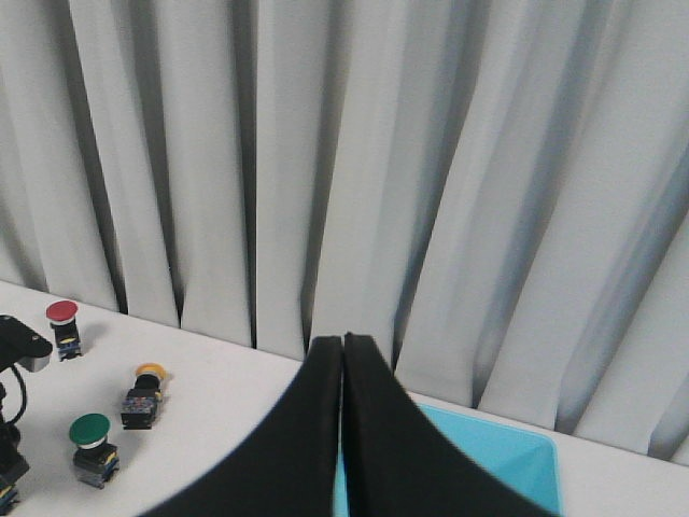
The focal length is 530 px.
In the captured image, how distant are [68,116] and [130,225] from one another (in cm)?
15.3

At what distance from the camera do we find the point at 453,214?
56.5 cm

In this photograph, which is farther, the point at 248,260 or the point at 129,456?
the point at 248,260

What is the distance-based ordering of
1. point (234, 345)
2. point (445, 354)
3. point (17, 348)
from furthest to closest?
point (234, 345) → point (445, 354) → point (17, 348)

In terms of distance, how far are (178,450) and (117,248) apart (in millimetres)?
314

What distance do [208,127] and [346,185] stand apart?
0.557 ft

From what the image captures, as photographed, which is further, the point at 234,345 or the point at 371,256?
the point at 234,345

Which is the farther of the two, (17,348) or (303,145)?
(303,145)

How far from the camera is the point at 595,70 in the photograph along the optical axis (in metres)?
0.497

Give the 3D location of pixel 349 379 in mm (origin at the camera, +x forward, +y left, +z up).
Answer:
(94, -1, -24)

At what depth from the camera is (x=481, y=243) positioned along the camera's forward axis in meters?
0.594

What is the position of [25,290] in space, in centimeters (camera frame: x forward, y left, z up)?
(84.9, 50.1, -7.0)

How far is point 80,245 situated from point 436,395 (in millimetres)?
549

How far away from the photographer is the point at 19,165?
2.426 ft

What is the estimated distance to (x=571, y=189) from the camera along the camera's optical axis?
52.9cm

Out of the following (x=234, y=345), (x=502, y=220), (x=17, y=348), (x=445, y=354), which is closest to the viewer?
(x=17, y=348)

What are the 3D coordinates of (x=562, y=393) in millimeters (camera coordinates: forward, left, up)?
(684, -283, -189)

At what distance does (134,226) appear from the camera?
0.708 meters

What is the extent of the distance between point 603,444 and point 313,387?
72.2 cm

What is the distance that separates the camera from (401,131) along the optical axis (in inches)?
21.32

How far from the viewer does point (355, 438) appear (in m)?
0.084

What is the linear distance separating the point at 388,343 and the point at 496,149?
29.9cm

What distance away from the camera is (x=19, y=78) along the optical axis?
62.9 centimetres
